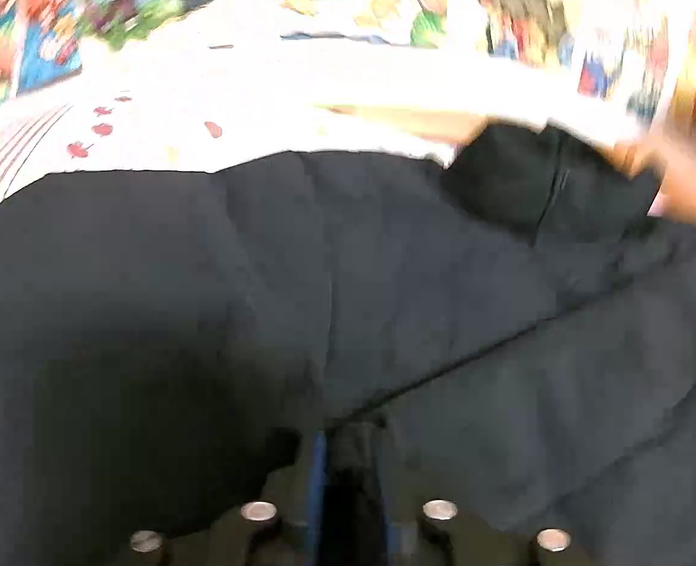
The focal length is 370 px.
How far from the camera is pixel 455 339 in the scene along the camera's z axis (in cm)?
17.6

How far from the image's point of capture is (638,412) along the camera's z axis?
146 mm

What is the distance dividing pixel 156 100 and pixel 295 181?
5.94 inches

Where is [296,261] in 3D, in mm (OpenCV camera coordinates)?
(-24, -10, 175)

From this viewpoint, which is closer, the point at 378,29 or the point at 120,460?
the point at 120,460

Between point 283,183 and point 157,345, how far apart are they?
0.394ft

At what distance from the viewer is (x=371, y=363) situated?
155 millimetres

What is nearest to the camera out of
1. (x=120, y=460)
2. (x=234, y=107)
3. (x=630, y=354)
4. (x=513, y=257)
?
(x=120, y=460)

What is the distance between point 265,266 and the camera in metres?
0.17

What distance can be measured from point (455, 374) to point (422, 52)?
55.6cm

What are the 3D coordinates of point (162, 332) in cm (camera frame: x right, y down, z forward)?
(-7.1, 1.7, 12.9)

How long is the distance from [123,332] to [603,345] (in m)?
0.24

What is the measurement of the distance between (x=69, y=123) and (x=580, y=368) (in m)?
0.35

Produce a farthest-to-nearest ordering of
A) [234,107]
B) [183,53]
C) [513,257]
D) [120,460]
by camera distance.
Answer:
[183,53]
[234,107]
[513,257]
[120,460]

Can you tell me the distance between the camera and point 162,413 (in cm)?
11.3

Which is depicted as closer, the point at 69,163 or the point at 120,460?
the point at 120,460

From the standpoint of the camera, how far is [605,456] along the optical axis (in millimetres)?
135

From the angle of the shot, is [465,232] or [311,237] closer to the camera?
[311,237]

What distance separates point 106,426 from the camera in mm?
101

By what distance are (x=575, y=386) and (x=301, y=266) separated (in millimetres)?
148

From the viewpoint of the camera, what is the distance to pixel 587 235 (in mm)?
279

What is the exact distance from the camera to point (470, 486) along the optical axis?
12.5cm

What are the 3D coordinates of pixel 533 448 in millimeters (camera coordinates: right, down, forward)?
(83, 70, 138)
